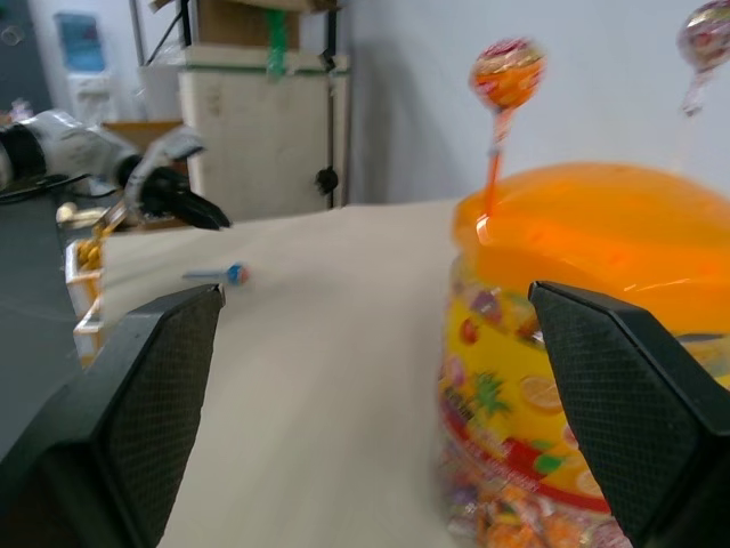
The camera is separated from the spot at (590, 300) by 8.1 cm.
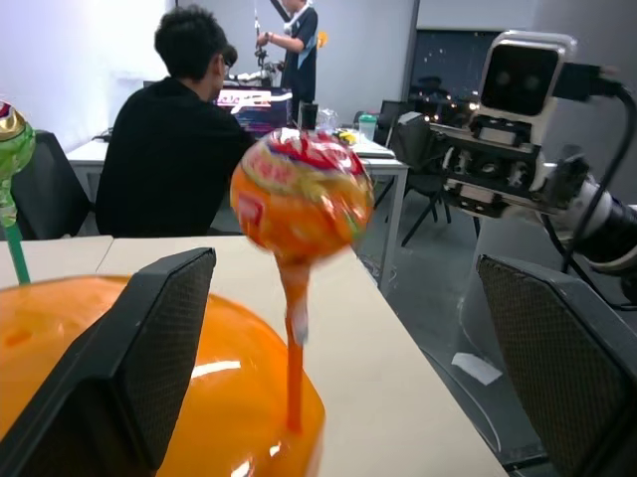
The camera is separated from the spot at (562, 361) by 6.9 cm.
